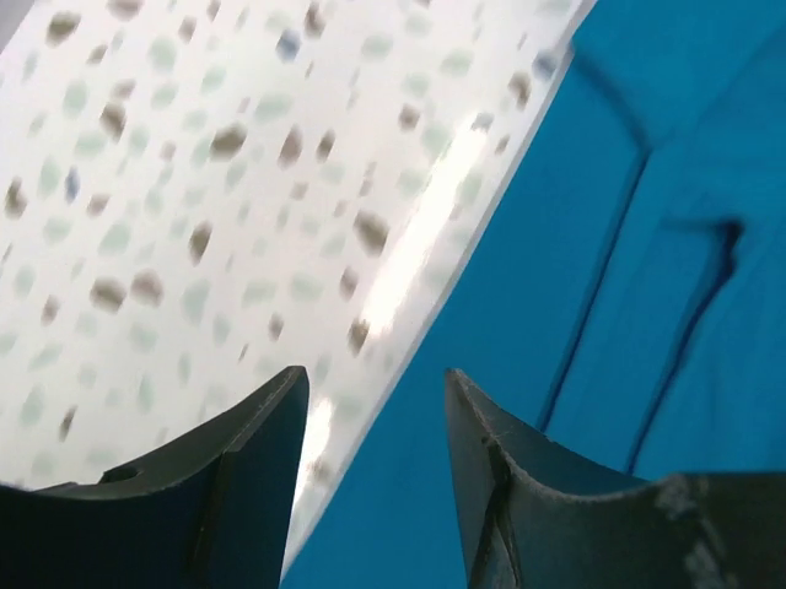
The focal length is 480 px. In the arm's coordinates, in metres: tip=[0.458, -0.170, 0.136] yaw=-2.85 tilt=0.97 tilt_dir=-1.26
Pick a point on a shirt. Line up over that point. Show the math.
Shirt: at (614, 246)
Where the gripper would land: (389, 369)
Error right in the image ≈ 0.130 m
Error up in the image ≈ 0.071 m
Image right, in the arm's axes = (cos(yaw), sin(yaw)) = (cos(-2.85), sin(-2.85)) = (-0.958, -0.287)
Image up, in the arm's axes = (-sin(yaw), cos(yaw)) = (0.287, -0.958)
Move = error right × image right + error up × image up = 0.130 × (-0.958, -0.287) + 0.071 × (0.287, -0.958) = (-0.104, -0.105) m
Target = tip + move = (0.458, -0.170) + (-0.104, -0.105) = (0.354, -0.275) m
Length of the move = √((-0.104)² + (-0.105)²) = 0.148 m
Lined up before the move (within 0.02 m)? 0.148 ≥ 0.02, so no
